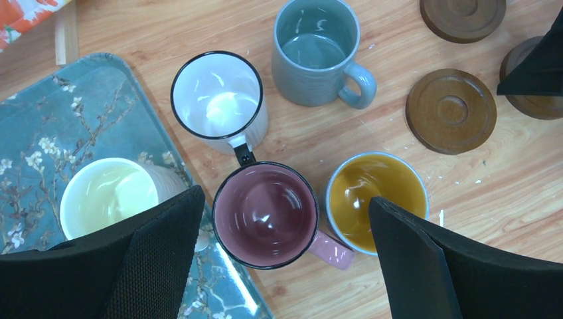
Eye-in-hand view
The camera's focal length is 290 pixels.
To move the cream cup near (107, 195) farther from the middle of the picture, which way would it have to go, right or left?

left

Suppose the cream cup near (107, 195) stays put and the white dark-rimmed cup near (216, 102) gets nudged away from it. Seen from the camera, does the white dark-rimmed cup near (216, 102) slide left or right?

right

If this image is rotated 90 degrees counterclockwise, would the white dark-rimmed cup near (216, 102) end up above or below the gripper?

below

